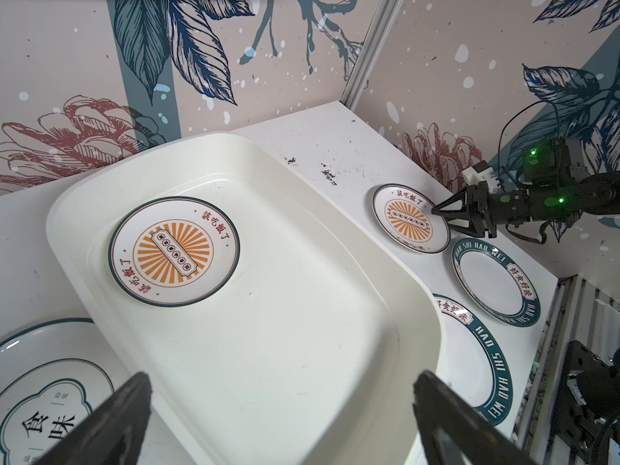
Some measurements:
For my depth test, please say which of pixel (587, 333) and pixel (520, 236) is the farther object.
pixel (520, 236)
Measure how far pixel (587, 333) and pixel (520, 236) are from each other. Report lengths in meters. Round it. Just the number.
0.23
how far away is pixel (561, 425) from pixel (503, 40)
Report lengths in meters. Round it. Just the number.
0.66
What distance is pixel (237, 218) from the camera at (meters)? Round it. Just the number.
0.46
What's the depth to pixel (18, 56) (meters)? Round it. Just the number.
0.29
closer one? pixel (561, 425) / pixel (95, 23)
pixel (95, 23)
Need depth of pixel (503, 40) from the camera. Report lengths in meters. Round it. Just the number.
0.60
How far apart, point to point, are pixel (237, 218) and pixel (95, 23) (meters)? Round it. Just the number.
0.32
